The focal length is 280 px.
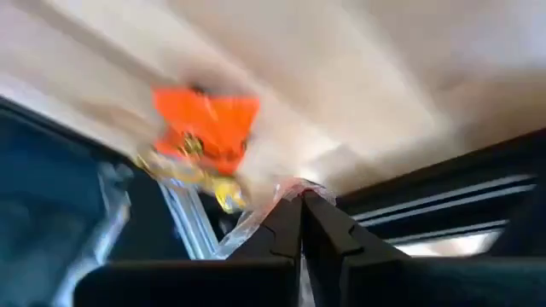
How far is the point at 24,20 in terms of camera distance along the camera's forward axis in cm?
12.2

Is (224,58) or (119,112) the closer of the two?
(224,58)

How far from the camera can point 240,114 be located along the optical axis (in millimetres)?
141

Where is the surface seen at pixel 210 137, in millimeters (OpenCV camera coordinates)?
(-36, -9, 146)

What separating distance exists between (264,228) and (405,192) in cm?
13.8

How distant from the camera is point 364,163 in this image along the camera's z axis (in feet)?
0.585

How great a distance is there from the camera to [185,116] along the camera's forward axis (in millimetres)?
134

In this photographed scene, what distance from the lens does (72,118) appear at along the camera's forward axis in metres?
0.176

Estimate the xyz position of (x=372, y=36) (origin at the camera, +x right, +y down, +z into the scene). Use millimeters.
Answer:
(36, -46, 108)

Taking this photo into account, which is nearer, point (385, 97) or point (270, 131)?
point (385, 97)

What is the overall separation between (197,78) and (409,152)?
0.412 feet

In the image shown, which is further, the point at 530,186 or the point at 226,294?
the point at 530,186

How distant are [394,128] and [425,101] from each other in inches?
0.86

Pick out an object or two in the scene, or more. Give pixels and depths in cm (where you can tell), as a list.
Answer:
- orange candy (206, 127): 14.0 cm
- wrapper (248, 229)

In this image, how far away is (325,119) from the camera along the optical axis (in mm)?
150

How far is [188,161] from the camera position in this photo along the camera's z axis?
19.1cm

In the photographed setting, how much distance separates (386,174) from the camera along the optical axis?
185mm
